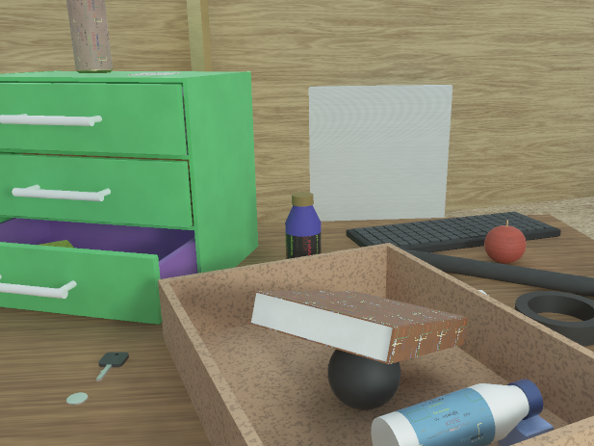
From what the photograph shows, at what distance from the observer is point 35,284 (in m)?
0.733

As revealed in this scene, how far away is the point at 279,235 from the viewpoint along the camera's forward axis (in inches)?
41.45

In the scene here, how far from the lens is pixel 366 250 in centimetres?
74.0

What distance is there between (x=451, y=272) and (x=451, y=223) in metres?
0.215

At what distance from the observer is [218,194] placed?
2.697ft

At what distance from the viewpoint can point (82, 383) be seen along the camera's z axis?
58.8 cm

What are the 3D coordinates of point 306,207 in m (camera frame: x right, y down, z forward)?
(0.013, -0.021, 0.791)

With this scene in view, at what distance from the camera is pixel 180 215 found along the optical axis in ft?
2.477

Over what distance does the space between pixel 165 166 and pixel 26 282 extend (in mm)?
224

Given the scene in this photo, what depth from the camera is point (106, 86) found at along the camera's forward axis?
0.734 meters

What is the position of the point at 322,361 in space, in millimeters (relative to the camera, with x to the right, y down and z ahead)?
(28, 147, 611)

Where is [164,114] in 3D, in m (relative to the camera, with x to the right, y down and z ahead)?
(-0.161, -0.132, 0.722)

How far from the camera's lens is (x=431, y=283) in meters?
0.666

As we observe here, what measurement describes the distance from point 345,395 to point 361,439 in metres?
0.039

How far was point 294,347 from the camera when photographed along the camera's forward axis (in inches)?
25.31

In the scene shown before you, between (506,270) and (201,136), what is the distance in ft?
1.497
